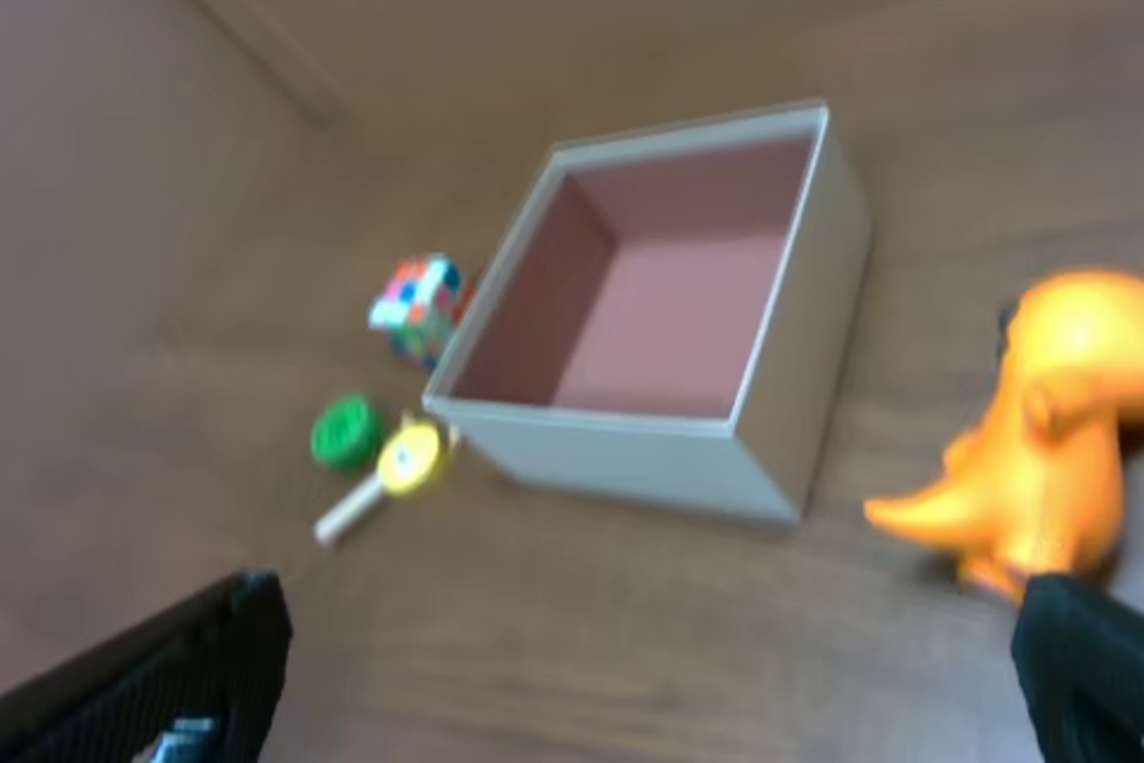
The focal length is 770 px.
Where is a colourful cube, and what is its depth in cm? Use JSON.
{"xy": [419, 305], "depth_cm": 54.3}
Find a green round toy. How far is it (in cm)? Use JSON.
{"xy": [351, 431], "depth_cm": 55.5}
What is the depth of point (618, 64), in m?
0.743
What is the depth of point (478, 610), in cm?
43.1
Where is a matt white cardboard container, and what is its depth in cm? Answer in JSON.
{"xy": [634, 376], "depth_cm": 48.0}
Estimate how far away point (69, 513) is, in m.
0.722
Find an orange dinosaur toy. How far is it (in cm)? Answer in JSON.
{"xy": [1022, 504], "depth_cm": 27.6}
